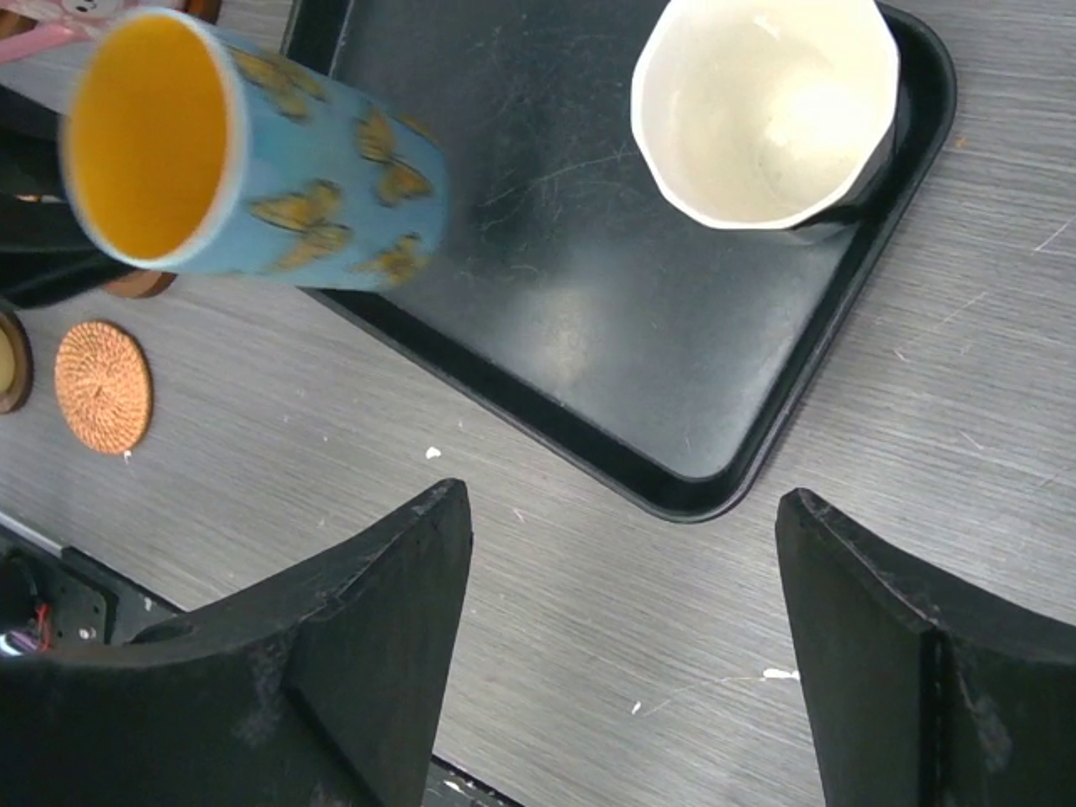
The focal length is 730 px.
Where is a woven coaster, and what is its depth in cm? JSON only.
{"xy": [103, 387], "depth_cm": 52.7}
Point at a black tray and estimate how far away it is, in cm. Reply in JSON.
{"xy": [606, 320], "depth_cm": 37.5}
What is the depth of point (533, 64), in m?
0.372
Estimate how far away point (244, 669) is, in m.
0.064
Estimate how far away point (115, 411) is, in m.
0.525
